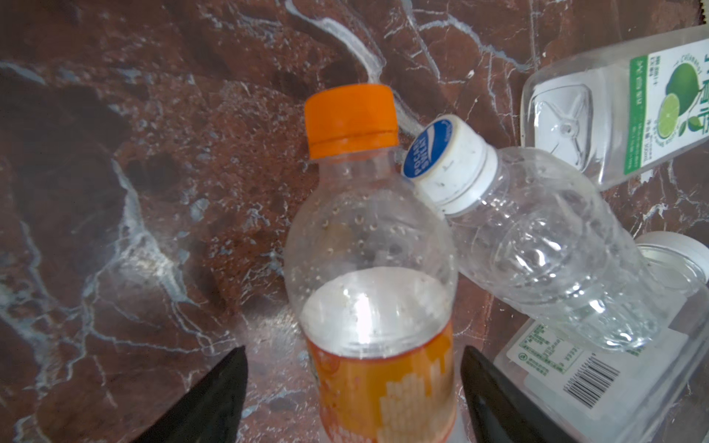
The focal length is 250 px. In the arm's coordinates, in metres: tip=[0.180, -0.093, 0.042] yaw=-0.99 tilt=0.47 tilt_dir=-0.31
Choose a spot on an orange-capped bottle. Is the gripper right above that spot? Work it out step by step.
Orange-capped bottle: at (392, 379)
Spot straight below the gripper: (351, 364)
Offset right in the image ≈ 0.002 m
Offset up in the image ≈ 0.013 m, after correcting for the viewing angle (in raw pixels, the point is below the landing spot)
Image right, in the arm's axes = (cos(yaw), sin(yaw)) = (cos(-0.99), sin(-0.99)) = (0.549, -0.836)
Image up, in the arm's axes = (-sin(yaw), cos(yaw)) = (0.836, 0.549)
Move = offset right · image right + offset up · image up = 0.002 · (0.549, -0.836) + 0.013 · (0.836, 0.549) = (0.012, 0.005) m
New position = tip + move = (0.180, -0.093) + (0.012, 0.005) = (0.192, -0.088) m
Length of the move = √(0.012² + 0.005²) = 0.013 m
Lined up (within 0.02 m)? 0.013 < 0.02, so yes
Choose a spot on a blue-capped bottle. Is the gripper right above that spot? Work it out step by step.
Blue-capped bottle: at (547, 250)
Spot straight below the gripper: (351, 364)
Offset right in the image ≈ 0.066 m
Offset up in the image ≈ 0.042 m
Image right, in the arm's axes = (cos(yaw), sin(yaw)) = (cos(-0.99), sin(-0.99)) = (0.549, -0.836)
Image up, in the arm's axes = (-sin(yaw), cos(yaw)) = (0.836, 0.549)
Move = offset right · image right + offset up · image up = 0.066 · (0.549, -0.836) + 0.042 · (0.836, 0.549) = (0.071, -0.032) m
New position = tip + move = (0.180, -0.093) + (0.071, -0.032) = (0.251, -0.125) m
Length of the move = √(0.071² + (-0.032)²) = 0.078 m
Lined up (within 0.02 m)? 0.078 ≥ 0.02, so no
